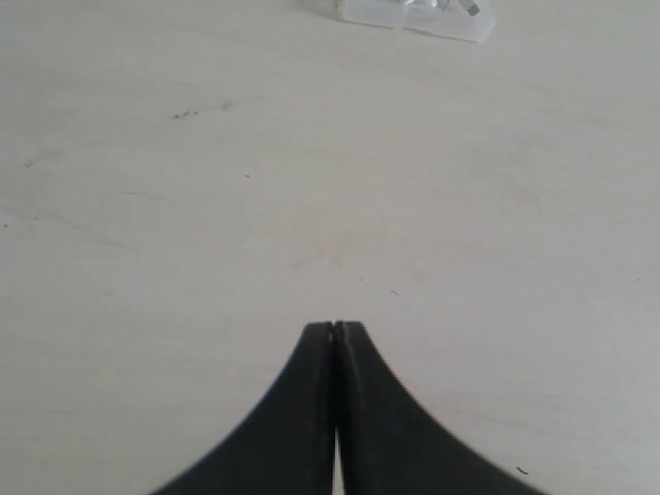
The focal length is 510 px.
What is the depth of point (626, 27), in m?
0.430
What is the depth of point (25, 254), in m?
0.223
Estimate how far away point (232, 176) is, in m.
0.267
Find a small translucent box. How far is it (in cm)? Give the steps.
Position in the image: (461, 20)
Endpoints: (349, 21), (495, 21)
Span in the image = 495 - 349 = 146 px
Actual span ≈ 11.2 cm
Depth = focal length · actual span / span in the image = 510 · 11.2 / 146 = 39.1 cm
